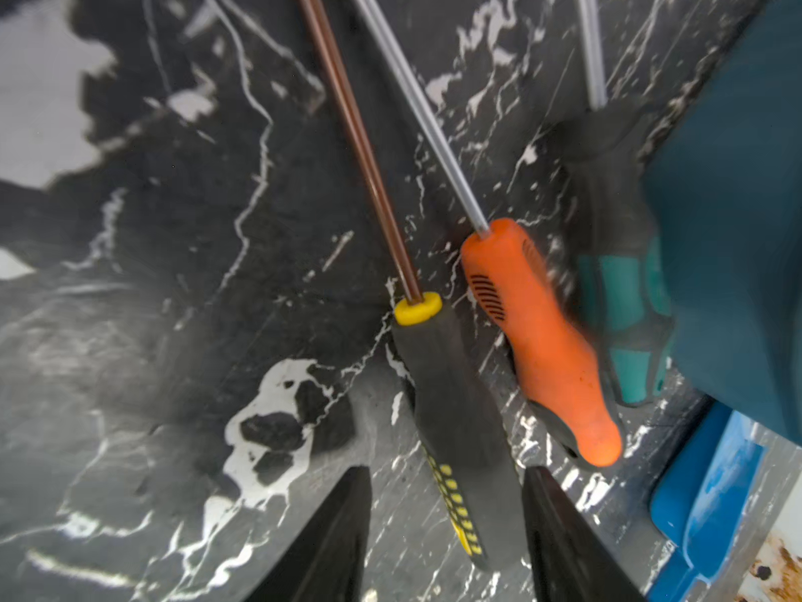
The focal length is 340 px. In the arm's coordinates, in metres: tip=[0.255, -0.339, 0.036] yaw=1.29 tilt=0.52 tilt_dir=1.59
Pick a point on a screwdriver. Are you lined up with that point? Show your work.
Screwdriver: pixel (458, 421)
Going straight down, the gripper lands at: (438, 466)
Offset right in the image ≈ 0.007 m
Offset up in the image ≈ 0.013 m
Image right, in the arm's axes = (cos(yaw), sin(yaw)) = (cos(1.29), sin(1.29)) = (0.277, 0.961)
Image up, in the arm's axes = (-sin(yaw), cos(yaw)) = (-0.961, 0.277)
Move = offset right * image right + offset up * image up = 0.007 * (0.277, 0.961) + 0.013 * (-0.961, 0.277) = (-0.011, 0.010) m
Goal = tip + move = (0.255, -0.339) + (-0.011, 0.010) = (0.244, -0.329) m
Distance to move = sqrt((-0.011)^2 + 0.010^2) = 0.015 m
Lined up (within 0.02 m)? 0.015 < 0.02, so yes
